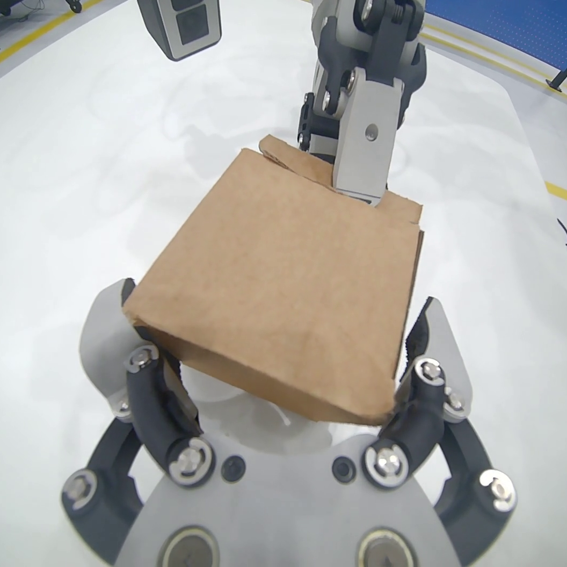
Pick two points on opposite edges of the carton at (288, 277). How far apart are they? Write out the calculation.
Actual size ≈ 8.4 cm
Endpoints: (180, 227), (402, 331)
Size in pixels = sqrt((402 - 180)^2 + (331 - 227)^2) = 245 px
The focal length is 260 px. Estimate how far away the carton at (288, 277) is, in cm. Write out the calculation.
Depth = focal length * actual size / size in pixels = 260 * 8.4 / 245 = 8.9 cm
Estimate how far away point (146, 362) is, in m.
0.08
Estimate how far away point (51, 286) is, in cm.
14.2
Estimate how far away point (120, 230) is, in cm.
16.6
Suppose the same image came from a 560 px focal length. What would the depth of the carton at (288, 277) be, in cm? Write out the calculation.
Depth = focal length * actual size / size in pixels = 560 * 8.4 / 245 = 19.2 cm
